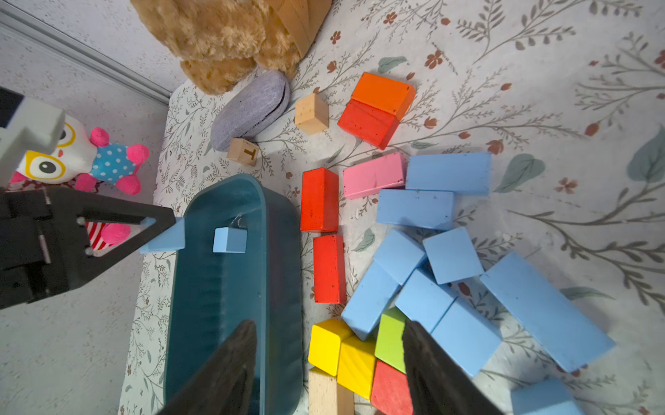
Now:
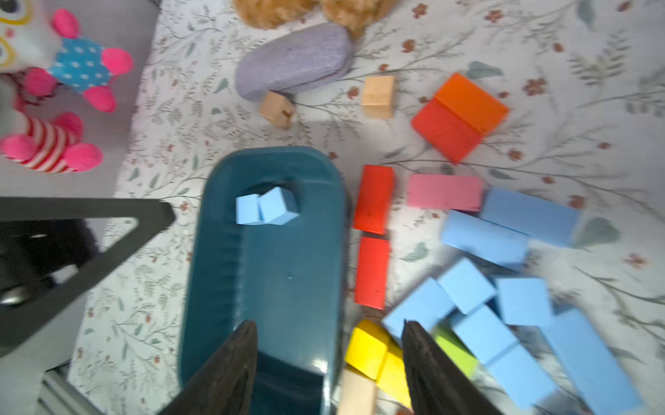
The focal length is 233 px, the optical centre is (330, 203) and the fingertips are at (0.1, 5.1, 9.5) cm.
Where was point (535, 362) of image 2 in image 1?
[479, 320]
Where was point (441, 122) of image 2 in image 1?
[360, 116]
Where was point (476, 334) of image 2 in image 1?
[414, 302]
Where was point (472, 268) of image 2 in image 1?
[400, 237]
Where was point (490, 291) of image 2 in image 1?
[420, 255]
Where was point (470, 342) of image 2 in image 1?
[411, 313]
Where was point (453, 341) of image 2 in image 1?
[399, 317]
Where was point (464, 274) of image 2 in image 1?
[395, 246]
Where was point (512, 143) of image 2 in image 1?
[426, 113]
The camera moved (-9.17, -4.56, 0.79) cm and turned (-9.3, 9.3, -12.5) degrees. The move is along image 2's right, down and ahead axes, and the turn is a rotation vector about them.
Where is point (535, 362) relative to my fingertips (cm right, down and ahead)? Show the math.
Same point in image 1: (479, 320)
Lens distortion: small
Without the rotation = (479, 320) rotated by (9.3, -9.3, 12.5) degrees = (402, 291)
Parallax in x = 402 - 535 = -133 px
Pixels from centre = 402 - 330 = 72 px
Depth = (focal length * move right - pixels from centre * move ahead) / parallax = (233 * (-9.17) - 72 * 0.79) / (-133) = (-2136.61 - 56.88) / (-133) = -2193.49 / (-133) = 16.5 cm
Right of the camera: about 14.6 cm
Down from the camera: about 10.6 cm
From the fingertips = (right, down, depth) - fingertips = (14.6, 10.6, 16.5) - (0.1, 5.1, 9.5) = (14.5, 5.5, 7.0) cm
Between the fingers? no
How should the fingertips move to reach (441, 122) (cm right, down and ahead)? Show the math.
Same point in image 1: (360, 116)
Lens distortion: small
Without the rotation = (360, 116) rotated by (9.3, -9.3, 12.5) degrees = (347, 77)
Parallax in x = 347 - 441 = -94 px
Pixels from centre = 347 - 330 = 17 px
Depth = (focal length * move right - pixels from centre * move ahead) / parallax = (233 * (-9.17) - 17 * 0.79) / (-94) = (-2136.61 - 13.43) / (-94) = -2150.04 / (-94) = 22.9 cm
Right of the camera: about 11.0 cm
Down from the camera: about -7.4 cm
From the fingertips = (right, down, depth) - fingertips = (11.0, -7.4, 22.9) - (0.1, 5.1, 9.5) = (10.9, -12.5, 13.4) cm
Between the fingers? no
